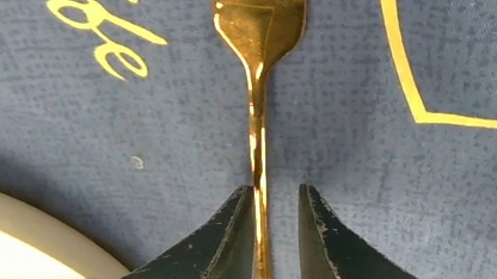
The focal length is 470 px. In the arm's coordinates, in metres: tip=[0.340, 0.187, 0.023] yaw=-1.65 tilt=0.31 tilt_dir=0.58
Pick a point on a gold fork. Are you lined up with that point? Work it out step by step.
Gold fork: at (258, 4)
Spot straight below the gripper: (276, 187)
Error right in the image ≈ -0.003 m
Error up in the image ≈ 0.063 m
Image right, in the arm's axes = (cos(yaw), sin(yaw)) = (cos(-1.65), sin(-1.65)) = (-0.079, -0.997)
Image up, in the arm's axes = (-sin(yaw), cos(yaw)) = (0.997, -0.079)
Move = error right × image right + error up × image up = -0.003 × (-0.079, -0.997) + 0.063 × (0.997, -0.079) = (0.063, -0.002) m
New position = tip + move = (0.340, 0.187) + (0.063, -0.002) = (0.403, 0.185) m
Length of the move = √(0.063² + (-0.002)²) = 0.063 m
Lined up (within 0.02 m)? 0.063 ≥ 0.02, so no
